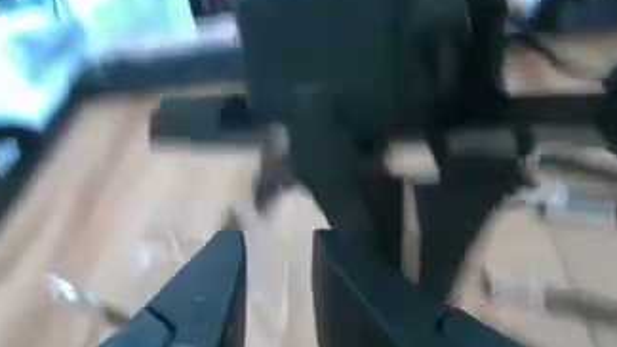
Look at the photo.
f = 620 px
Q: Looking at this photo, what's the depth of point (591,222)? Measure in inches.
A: 16.6 in
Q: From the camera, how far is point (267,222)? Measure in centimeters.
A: 47.2 cm
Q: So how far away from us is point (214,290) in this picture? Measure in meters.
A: 0.079 m
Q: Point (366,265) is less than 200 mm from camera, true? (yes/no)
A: yes
